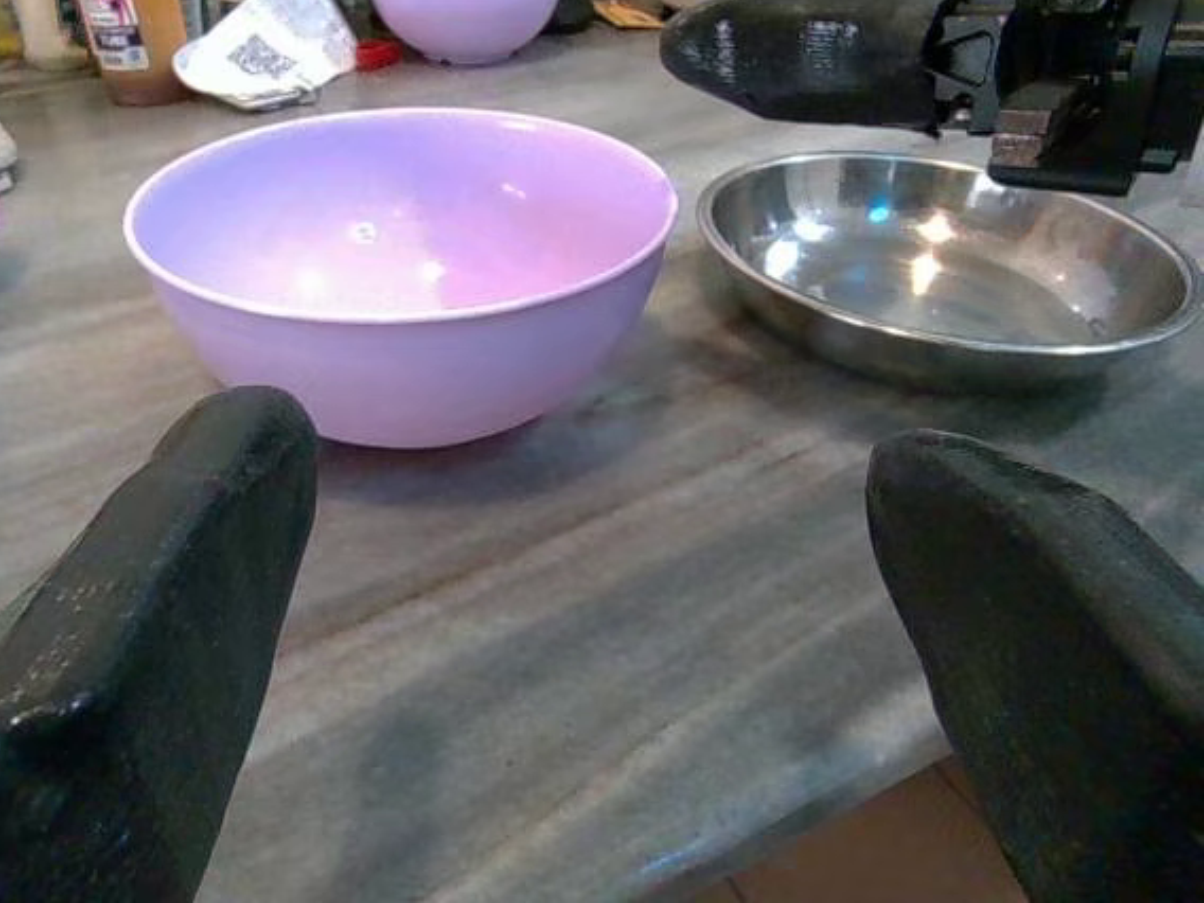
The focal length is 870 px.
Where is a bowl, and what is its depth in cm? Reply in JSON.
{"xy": [429, 272], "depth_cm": 28.7}
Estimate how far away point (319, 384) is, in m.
0.183
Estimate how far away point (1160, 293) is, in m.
0.259
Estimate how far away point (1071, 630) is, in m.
0.066
